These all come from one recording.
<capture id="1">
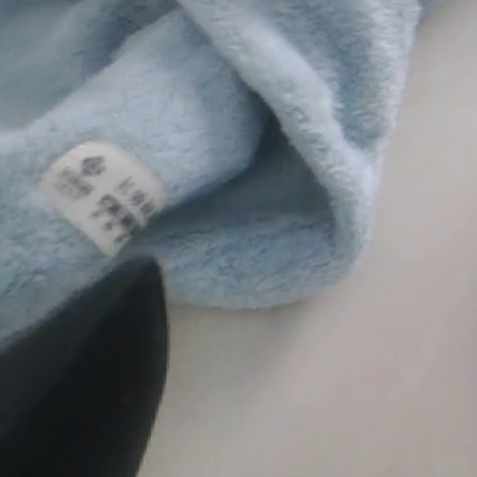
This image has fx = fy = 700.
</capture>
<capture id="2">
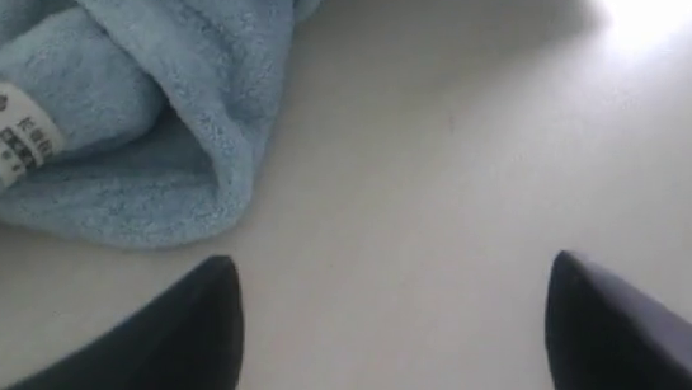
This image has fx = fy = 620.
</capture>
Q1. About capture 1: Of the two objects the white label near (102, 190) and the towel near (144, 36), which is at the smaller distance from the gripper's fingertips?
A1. the white label

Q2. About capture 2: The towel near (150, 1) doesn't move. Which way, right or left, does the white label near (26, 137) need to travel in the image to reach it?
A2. right

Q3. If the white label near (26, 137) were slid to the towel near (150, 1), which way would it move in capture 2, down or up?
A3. up

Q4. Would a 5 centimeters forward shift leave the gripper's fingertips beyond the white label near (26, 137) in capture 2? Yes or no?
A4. no

